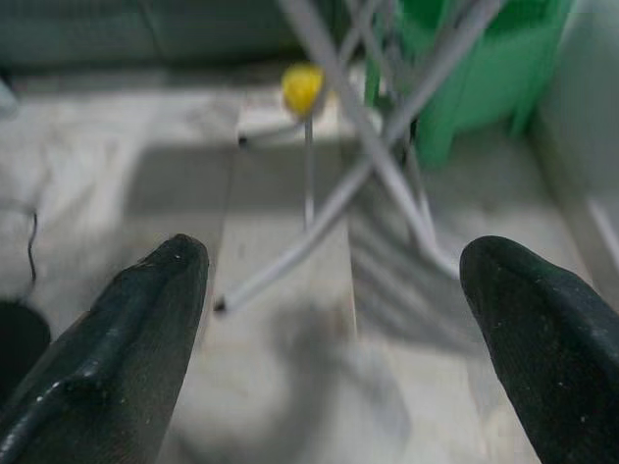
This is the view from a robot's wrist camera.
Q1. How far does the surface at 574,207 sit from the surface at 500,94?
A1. Estimated: 300 mm.

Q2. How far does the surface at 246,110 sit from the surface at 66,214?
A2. Estimated: 542 mm.

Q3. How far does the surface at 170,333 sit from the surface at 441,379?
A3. Estimated: 734 mm.

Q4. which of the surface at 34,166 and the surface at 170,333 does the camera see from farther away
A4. That would be the surface at 34,166.

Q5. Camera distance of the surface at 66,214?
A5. It's roughly 951 mm from the lens.

